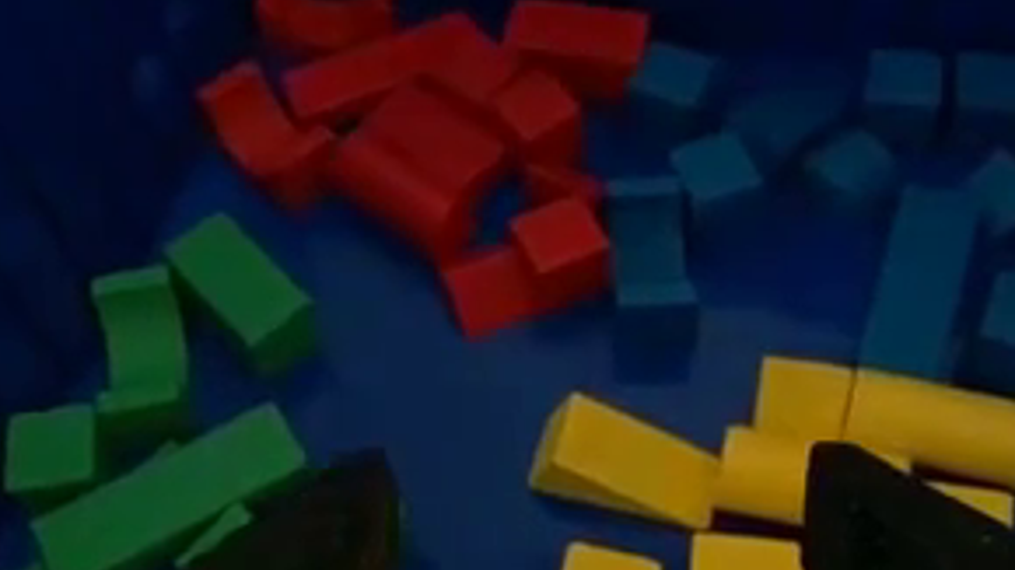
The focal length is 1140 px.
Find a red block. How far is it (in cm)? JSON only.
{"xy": [586, 40], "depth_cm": 47.5}
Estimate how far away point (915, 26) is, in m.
0.454
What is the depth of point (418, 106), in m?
0.480
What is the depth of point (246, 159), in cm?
47.7
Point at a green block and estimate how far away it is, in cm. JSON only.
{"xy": [236, 281], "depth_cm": 42.9}
